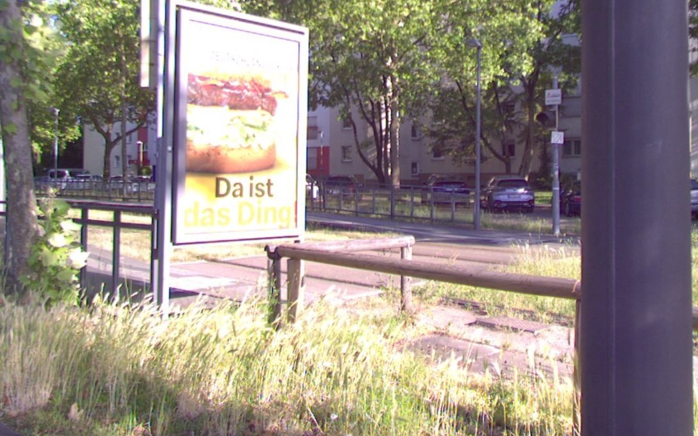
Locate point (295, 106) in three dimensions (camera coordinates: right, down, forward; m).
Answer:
(-0.49, -1.02, 6.20)

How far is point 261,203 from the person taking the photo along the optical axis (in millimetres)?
5992

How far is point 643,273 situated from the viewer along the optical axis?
348 inches

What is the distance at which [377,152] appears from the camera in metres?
51.0

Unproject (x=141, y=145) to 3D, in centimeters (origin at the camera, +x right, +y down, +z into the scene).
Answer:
(-2395, -831, 7862)

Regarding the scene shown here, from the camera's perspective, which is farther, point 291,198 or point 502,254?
point 502,254

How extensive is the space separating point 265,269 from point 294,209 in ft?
12.9

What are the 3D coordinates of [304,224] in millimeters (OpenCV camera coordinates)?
(-413, 52, 6301)

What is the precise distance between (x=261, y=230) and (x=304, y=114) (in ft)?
3.78

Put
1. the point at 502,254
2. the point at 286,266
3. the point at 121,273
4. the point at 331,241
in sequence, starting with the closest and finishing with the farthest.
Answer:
1. the point at 331,241
2. the point at 121,273
3. the point at 286,266
4. the point at 502,254

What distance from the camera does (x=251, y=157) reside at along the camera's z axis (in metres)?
5.86

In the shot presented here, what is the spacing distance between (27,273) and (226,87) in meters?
5.13

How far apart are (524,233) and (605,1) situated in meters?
13.7

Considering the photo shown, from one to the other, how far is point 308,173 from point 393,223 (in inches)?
464

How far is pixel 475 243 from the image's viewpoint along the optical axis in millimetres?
13818

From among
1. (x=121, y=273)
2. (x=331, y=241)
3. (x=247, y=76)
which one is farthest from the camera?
(x=121, y=273)

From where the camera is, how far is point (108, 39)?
34.2 meters

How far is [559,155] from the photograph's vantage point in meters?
45.7

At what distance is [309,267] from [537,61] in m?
27.2

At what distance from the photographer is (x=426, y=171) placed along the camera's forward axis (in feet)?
174

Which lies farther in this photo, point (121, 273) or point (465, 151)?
point (465, 151)

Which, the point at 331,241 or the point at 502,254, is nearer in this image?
the point at 331,241

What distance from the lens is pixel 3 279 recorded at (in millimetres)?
8373
